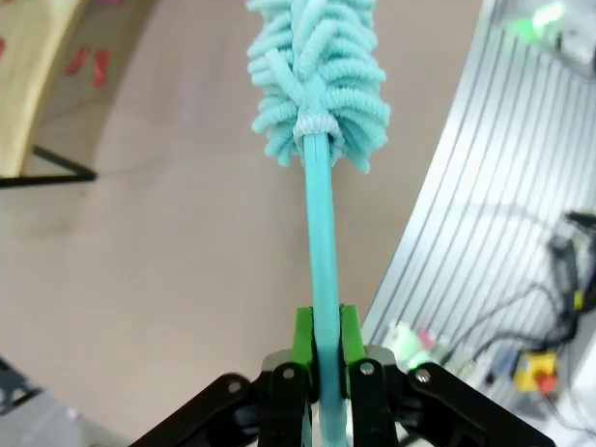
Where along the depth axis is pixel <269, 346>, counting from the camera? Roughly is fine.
441 millimetres
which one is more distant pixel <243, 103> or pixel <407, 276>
pixel <407, 276>
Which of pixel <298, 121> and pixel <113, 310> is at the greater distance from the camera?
pixel <113, 310>
